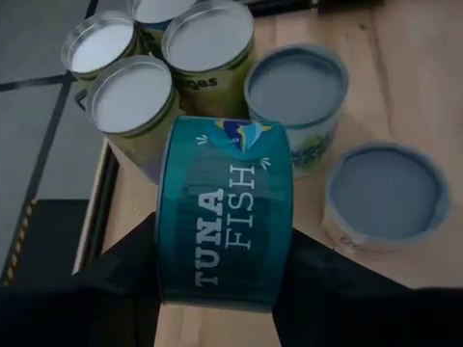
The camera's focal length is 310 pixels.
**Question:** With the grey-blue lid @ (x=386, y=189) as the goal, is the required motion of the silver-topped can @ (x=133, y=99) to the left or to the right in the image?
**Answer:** Right.

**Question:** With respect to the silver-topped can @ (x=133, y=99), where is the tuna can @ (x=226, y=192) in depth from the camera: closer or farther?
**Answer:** Closer.

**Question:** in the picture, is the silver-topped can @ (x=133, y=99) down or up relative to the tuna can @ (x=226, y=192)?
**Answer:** Up.

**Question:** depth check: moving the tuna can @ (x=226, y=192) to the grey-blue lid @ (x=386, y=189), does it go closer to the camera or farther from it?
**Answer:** Farther.

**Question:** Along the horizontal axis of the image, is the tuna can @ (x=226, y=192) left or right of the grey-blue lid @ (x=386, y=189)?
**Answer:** Left.

